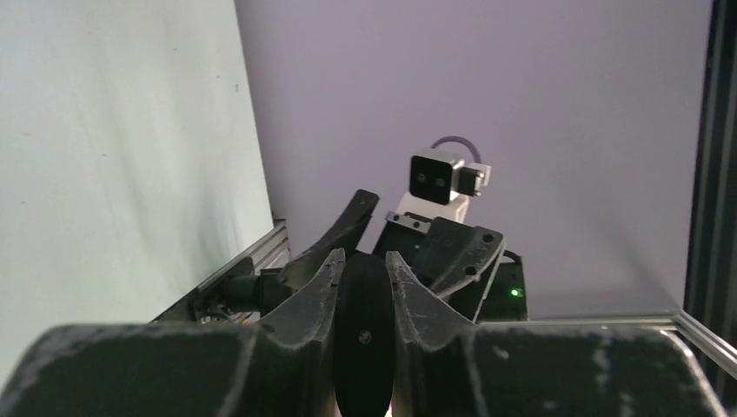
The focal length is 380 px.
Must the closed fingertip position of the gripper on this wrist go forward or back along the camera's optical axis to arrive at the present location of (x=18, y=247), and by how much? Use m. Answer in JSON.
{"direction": "forward", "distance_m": 0.183}

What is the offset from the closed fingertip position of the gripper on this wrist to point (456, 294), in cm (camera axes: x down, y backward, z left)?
(4.3, -11.9, -6.3)

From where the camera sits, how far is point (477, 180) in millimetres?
318

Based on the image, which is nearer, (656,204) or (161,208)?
(161,208)

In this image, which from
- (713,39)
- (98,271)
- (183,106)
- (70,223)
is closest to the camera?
(70,223)

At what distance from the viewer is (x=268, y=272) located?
631mm

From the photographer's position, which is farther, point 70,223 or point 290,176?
point 290,176

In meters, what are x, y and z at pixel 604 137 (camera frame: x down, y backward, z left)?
(-0.155, -0.807, -0.507)

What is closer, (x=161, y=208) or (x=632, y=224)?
(x=161, y=208)

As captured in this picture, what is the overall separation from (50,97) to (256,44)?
53.6 cm

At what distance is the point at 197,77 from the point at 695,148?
1.007 metres

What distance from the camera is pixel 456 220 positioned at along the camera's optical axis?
1.088 feet

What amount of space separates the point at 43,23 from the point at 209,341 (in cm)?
49.7

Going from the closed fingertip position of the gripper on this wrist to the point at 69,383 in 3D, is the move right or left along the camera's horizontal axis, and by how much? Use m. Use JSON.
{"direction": "left", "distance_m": 0.024}

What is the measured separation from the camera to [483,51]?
2.596 feet

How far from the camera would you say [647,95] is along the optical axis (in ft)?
2.557

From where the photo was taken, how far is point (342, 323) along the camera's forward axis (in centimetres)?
9.3

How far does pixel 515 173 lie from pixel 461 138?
14.8cm

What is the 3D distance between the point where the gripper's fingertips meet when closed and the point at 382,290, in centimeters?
5.2

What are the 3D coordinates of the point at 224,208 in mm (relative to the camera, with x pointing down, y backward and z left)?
(-2, -675, 265)

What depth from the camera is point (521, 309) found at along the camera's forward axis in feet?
1.099

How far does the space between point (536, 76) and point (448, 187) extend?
61.1 centimetres

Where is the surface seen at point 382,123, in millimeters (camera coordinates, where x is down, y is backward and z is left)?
(-193, -849, -26)

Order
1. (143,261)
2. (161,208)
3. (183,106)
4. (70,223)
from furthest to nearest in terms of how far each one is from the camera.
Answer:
(183,106) → (161,208) → (143,261) → (70,223)

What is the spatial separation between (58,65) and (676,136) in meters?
1.059

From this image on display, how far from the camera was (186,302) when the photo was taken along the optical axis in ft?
1.804

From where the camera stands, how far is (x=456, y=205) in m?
0.330
